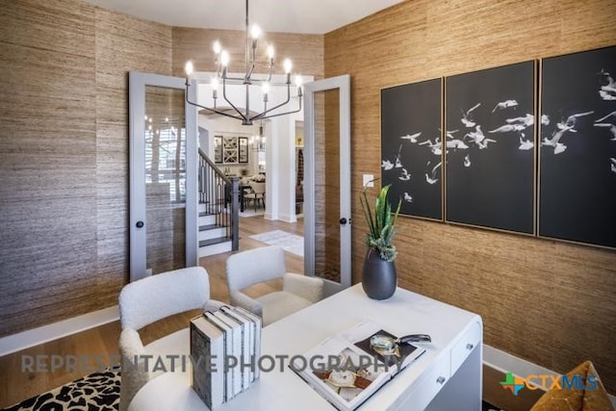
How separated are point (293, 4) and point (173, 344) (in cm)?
269

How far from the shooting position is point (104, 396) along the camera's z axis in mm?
2125

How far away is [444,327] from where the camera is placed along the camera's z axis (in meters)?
1.51

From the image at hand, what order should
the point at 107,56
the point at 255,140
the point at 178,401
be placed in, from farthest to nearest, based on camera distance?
the point at 255,140, the point at 107,56, the point at 178,401

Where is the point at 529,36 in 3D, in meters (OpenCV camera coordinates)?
(1.40, -1.07, 2.17)

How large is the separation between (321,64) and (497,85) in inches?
72.7

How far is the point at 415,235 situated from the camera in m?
2.91

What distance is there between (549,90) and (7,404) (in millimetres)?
3776

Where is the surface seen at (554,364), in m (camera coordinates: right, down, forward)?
(1.58, 1.01, 2.20)

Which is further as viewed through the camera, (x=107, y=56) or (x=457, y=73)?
(x=107, y=56)

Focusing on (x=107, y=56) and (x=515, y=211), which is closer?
(x=515, y=211)

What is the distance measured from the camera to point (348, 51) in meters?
3.35

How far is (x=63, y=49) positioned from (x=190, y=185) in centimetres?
147

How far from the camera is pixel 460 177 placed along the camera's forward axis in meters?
2.53

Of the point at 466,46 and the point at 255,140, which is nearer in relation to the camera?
the point at 466,46

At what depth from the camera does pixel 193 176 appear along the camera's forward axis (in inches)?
134

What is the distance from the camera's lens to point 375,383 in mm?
1113

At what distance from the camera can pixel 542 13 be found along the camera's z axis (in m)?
2.12

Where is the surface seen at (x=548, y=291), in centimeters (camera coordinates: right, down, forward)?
(153, 55, 220)

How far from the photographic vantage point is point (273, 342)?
1409 millimetres

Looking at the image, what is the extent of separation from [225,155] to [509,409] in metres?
11.1

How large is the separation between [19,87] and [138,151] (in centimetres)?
92

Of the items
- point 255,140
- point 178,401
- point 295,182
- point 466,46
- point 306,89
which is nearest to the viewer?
point 178,401
